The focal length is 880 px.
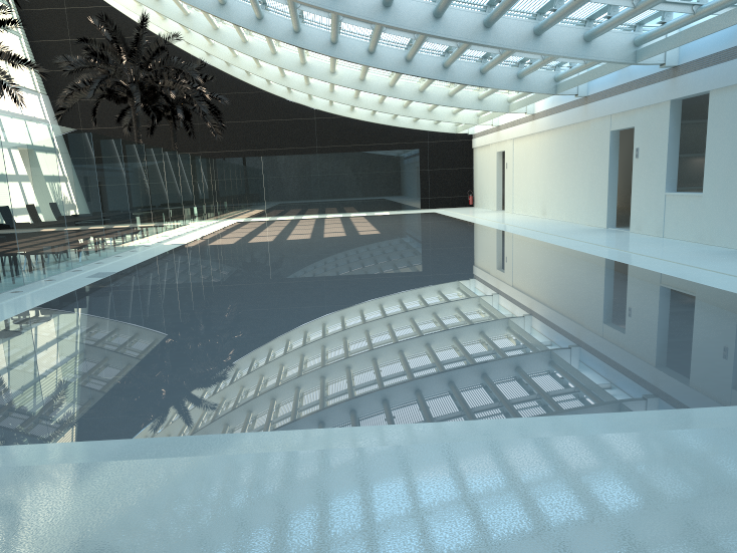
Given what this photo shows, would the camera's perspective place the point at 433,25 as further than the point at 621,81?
No

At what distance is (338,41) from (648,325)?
55.0 feet

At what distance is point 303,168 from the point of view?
135 feet

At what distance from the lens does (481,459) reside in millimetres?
4360

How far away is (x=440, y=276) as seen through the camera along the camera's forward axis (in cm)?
1351

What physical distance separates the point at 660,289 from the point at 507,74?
45.7ft

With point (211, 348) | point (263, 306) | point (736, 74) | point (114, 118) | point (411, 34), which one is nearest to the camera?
point (211, 348)

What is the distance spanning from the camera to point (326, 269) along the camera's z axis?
50.8ft

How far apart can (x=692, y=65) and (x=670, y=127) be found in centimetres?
148

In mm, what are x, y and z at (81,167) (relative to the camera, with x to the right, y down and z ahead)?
(-5916, -2191, 18897)

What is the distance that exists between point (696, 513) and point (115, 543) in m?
2.40

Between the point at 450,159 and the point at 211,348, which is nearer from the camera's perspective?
the point at 211,348

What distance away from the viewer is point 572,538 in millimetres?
3304

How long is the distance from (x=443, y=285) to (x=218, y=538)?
29.8 feet

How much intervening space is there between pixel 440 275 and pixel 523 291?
252 cm

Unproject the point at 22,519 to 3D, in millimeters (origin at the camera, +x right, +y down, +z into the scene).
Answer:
(-1550, 1069, 3776)

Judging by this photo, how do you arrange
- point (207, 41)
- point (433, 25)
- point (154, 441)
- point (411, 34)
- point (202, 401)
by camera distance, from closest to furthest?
point (154, 441) → point (202, 401) → point (433, 25) → point (411, 34) → point (207, 41)

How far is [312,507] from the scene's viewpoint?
12.4 feet

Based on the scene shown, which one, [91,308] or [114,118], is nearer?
[91,308]

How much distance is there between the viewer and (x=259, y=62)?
34.5 meters

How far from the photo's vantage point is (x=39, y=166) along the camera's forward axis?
16.1 meters

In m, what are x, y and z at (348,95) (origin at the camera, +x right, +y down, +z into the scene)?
(-0.76, -6.74, 35.71)

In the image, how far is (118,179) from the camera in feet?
72.6
